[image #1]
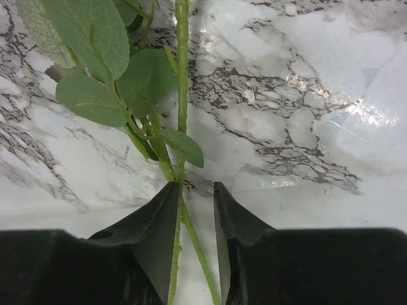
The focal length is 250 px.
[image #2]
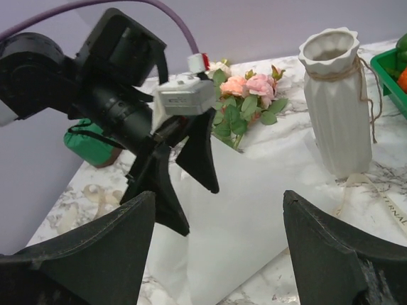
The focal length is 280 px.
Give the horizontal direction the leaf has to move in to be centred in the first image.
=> right
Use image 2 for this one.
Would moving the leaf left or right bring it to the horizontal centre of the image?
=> left
